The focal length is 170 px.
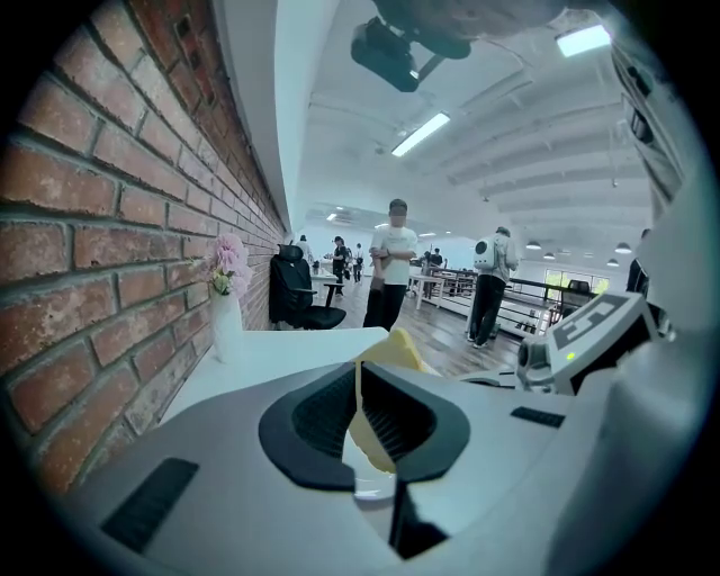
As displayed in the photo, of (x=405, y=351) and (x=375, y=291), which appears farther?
(x=375, y=291)

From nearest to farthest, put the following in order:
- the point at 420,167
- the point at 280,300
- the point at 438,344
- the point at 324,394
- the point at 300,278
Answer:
the point at 324,394 → the point at 280,300 → the point at 300,278 → the point at 438,344 → the point at 420,167

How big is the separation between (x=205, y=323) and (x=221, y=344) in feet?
0.34

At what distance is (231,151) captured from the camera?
0.35 meters

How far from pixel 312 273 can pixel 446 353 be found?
197.5 cm

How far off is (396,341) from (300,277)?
1.62 metres

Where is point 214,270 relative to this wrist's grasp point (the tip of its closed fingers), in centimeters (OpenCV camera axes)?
(-26.5, -8.1, 13.5)

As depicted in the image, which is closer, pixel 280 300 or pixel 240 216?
pixel 240 216

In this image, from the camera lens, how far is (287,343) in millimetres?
476

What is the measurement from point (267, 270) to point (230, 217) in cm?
88.2

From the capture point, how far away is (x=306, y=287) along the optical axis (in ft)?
5.46

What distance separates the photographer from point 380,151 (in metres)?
2.42

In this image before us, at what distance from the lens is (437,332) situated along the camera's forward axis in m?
2.47

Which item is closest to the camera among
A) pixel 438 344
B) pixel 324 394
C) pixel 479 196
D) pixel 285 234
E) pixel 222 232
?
pixel 324 394

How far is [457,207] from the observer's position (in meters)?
3.75

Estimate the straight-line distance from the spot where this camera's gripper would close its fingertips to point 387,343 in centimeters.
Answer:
3.8

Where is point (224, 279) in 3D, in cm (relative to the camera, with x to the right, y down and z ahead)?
(-24.9, -1.2, 26.4)

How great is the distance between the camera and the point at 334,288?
1.82 meters

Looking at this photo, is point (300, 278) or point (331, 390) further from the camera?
point (300, 278)

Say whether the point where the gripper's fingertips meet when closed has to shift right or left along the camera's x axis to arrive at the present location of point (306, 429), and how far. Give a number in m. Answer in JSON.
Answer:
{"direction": "left", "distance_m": 0.031}

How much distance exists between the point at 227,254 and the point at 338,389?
12.39 inches

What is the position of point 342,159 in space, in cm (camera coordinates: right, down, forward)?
(-31.6, -238.6, 273.2)

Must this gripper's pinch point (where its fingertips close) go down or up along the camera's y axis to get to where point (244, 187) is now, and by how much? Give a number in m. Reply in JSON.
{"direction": "up", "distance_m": 0.453}

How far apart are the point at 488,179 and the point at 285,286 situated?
479.8 centimetres

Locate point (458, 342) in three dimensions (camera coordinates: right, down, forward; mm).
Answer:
(1425, 819, 2165)

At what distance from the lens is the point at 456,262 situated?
431.1 centimetres

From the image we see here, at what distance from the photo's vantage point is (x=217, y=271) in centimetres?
24.9
